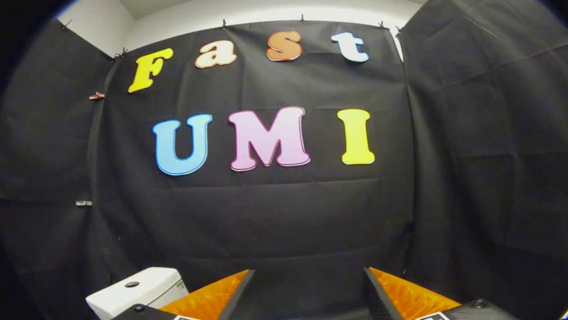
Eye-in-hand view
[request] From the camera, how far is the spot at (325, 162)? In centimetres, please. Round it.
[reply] About 100 centimetres.
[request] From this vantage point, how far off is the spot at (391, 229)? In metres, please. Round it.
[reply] About 0.94 metres.
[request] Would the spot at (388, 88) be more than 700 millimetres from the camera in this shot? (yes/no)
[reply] Yes.
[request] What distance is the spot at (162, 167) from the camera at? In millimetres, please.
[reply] Depth: 1001 millimetres.
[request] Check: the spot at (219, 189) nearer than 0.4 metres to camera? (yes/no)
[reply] No.
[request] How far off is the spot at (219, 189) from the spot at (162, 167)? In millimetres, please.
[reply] 350 millimetres or so.
